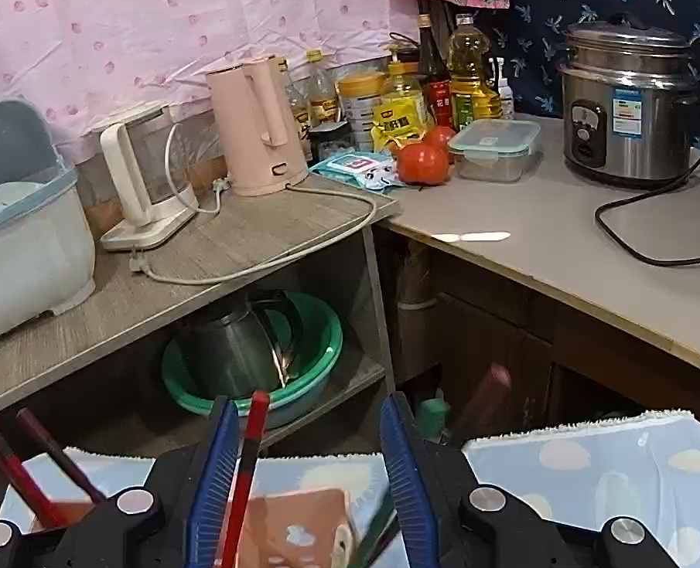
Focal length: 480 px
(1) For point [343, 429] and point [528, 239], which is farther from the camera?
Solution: point [343, 429]
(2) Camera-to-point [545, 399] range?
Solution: roughly 79.0 cm
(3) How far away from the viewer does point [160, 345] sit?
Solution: roughly 93.9 cm
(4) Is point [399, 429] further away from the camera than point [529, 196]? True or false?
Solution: false
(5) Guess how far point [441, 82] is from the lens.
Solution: roughly 99.0 cm
